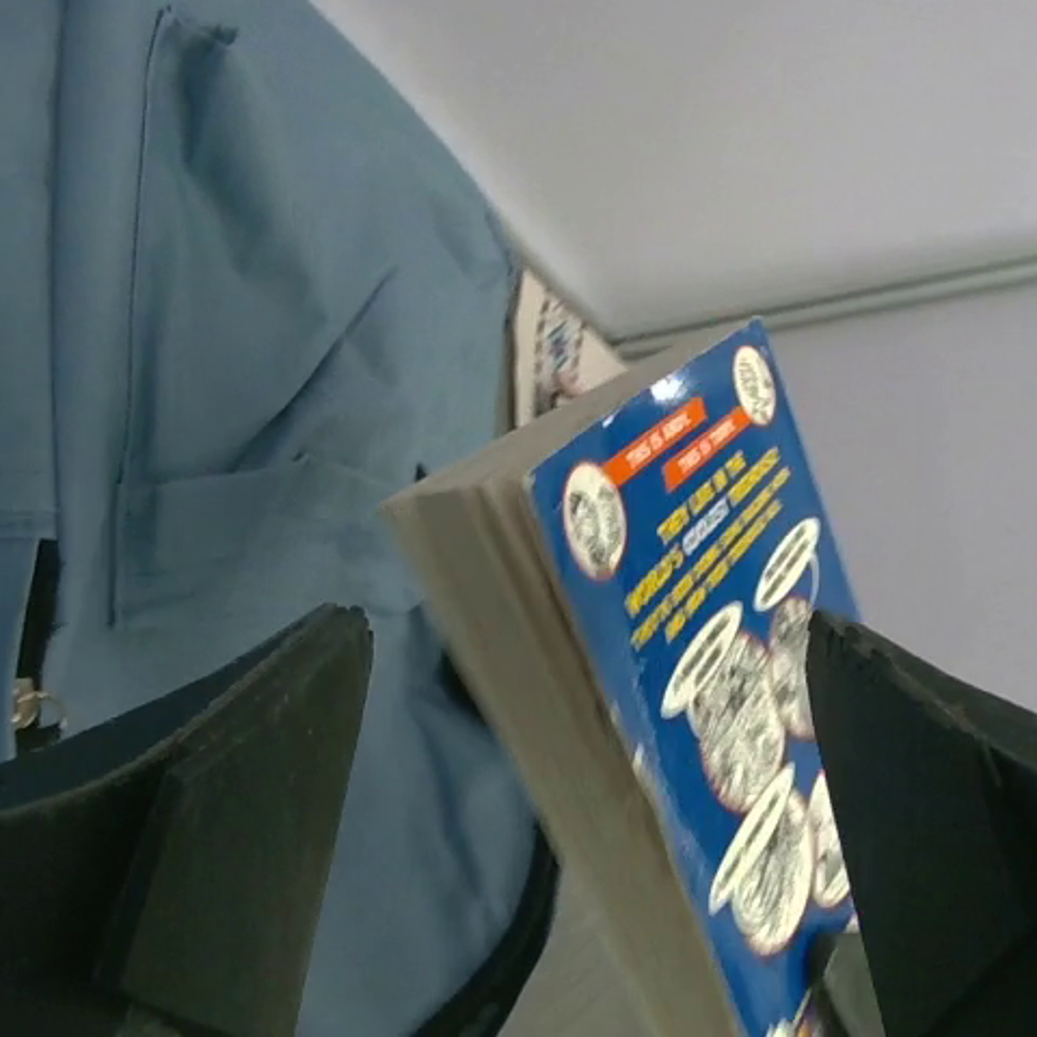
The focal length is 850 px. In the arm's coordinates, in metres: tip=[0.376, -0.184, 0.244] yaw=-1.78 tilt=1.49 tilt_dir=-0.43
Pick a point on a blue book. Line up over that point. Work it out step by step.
Blue book: pixel (651, 519)
Where the gripper would land: (30, 698)
Error right in the picture ~ 0.029 m
Error up in the picture ~ 0.034 m
Picture right, in the arm's axes = (cos(yaw), sin(yaw)) = (cos(-1.78), sin(-1.78)) = (-0.208, -0.978)
Picture up, in the arm's axes = (-sin(yaw), cos(yaw)) = (0.978, -0.208)
Move = error right * picture right + error up * picture up = 0.029 * (-0.208, -0.978) + 0.034 * (0.978, -0.208) = (0.027, -0.035) m
Goal = tip + move = (0.376, -0.184) + (0.027, -0.035) = (0.403, -0.219) m
Distance to move = sqrt(0.027**2 + (-0.035)**2) = 0.044 m
Lined up before the move (within 0.02 m)? 0.044 >= 0.02, so no
